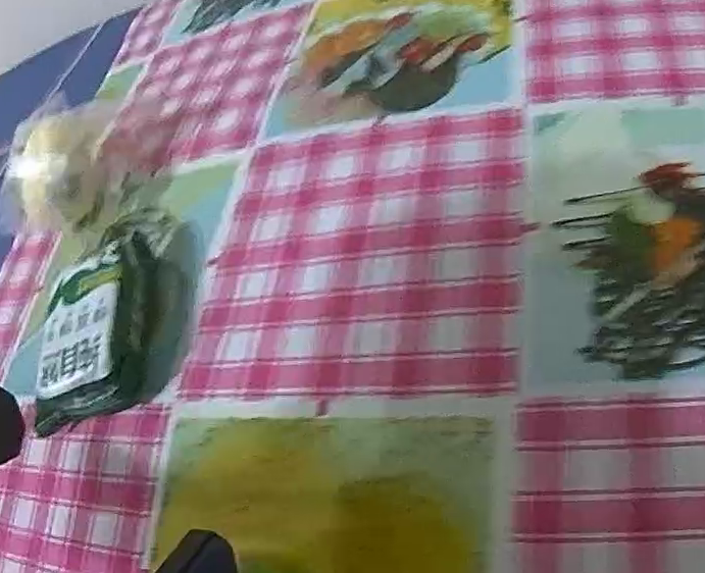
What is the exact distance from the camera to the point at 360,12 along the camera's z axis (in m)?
0.320

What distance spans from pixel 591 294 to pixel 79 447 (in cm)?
19.9

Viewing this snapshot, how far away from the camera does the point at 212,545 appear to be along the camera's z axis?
0.339 feet

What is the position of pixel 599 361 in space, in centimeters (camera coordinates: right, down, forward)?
(7.1, 2.1, 17.1)

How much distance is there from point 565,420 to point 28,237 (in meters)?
0.312

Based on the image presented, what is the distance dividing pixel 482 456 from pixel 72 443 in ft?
0.538

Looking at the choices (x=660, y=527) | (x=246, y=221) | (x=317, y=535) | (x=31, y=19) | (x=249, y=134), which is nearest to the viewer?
(x=660, y=527)

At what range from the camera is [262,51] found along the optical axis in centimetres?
33.6

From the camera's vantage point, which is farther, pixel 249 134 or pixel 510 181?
pixel 249 134

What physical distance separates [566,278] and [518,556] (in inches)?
3.47

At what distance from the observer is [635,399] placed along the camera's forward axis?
160 mm

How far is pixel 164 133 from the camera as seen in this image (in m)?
0.326

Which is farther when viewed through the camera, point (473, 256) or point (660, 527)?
point (473, 256)

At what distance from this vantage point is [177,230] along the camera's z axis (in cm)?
27.6

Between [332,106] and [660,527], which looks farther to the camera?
[332,106]

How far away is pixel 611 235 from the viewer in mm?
193

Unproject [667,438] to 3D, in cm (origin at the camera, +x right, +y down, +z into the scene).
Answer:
(8.4, 4.1, 15.0)

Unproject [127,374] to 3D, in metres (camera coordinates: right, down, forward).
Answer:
(-0.084, 0.030, 0.220)

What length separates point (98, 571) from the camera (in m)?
0.195

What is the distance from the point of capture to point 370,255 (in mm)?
225

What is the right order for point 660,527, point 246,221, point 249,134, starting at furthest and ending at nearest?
point 249,134 > point 246,221 > point 660,527

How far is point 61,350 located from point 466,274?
0.155 m
